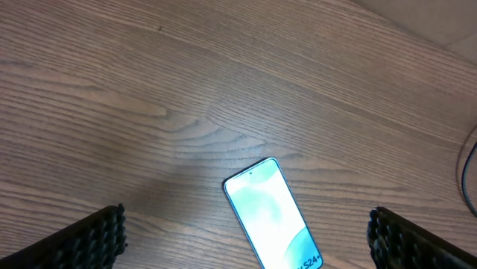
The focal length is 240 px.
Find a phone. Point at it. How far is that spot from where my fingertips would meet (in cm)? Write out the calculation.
Where the fingertips would meet: at (236, 220), depth ≈ 9.5 cm
Phone: at (257, 190), depth ≈ 29.8 cm
Forward = object depth - fingertip depth = 29.8 - 9.5 = 20.3 cm
Right of the fingertips ≈ 2.3 cm
Down from the fingertips ≈ 3.5 cm
Distance = sqrt(forward^2 + right^2 + down^2) = sqrt(20.3^2 + 2.3^2 + 3.5^2) = 20.7 cm
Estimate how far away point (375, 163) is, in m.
0.356
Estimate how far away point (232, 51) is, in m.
0.317
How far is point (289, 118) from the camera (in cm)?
32.8
